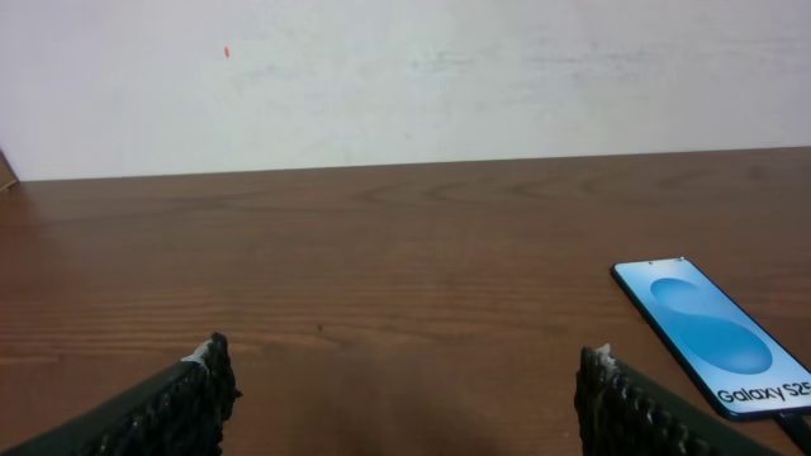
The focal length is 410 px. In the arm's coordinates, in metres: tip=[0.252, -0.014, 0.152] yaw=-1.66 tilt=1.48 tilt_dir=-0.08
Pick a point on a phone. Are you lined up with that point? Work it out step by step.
Phone: pixel (750, 378)
Where the gripper would land if it went straight down: below the picture
Gap right in the picture ≈ 0.224 m
Gap up in the picture ≈ 0.118 m
Picture right, in the arm's axes = (cos(yaw), sin(yaw)) = (cos(-1.66), sin(-1.66)) = (-0.089, -0.996)
Picture up, in the arm's axes = (-sin(yaw), cos(yaw)) = (0.996, -0.089)
Move = gap right × picture right + gap up × picture up = 0.224 × (-0.089, -0.996) + 0.118 × (0.996, -0.089) = (0.098, -0.234) m
Goal = tip + move = (0.252, -0.014) + (0.098, -0.234) = (0.350, -0.248) m
Length of the move = √(0.098² + (-0.234)²) = 0.254 m
Lined up (within 0.02 m)? 0.254 ≥ 0.02, so no
